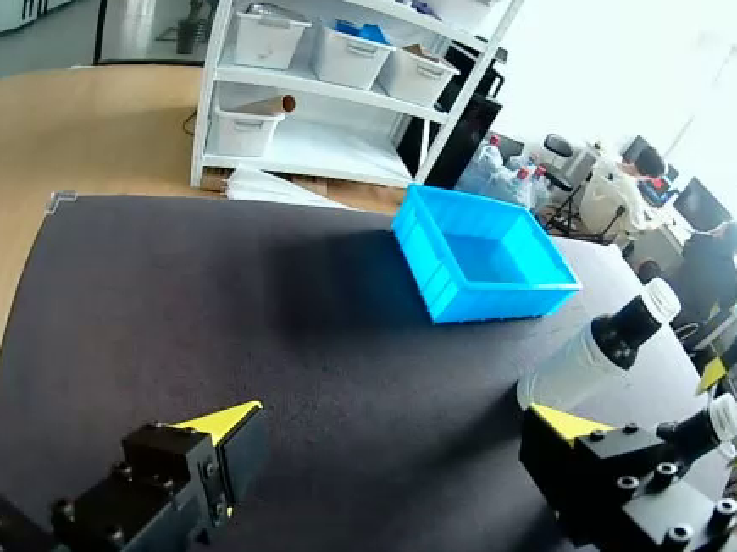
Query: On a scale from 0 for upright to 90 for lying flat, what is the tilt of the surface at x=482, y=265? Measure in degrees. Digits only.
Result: 90
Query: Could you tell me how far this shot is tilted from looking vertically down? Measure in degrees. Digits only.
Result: 47
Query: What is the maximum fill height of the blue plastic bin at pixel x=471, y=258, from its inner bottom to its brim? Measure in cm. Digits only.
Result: 6.7
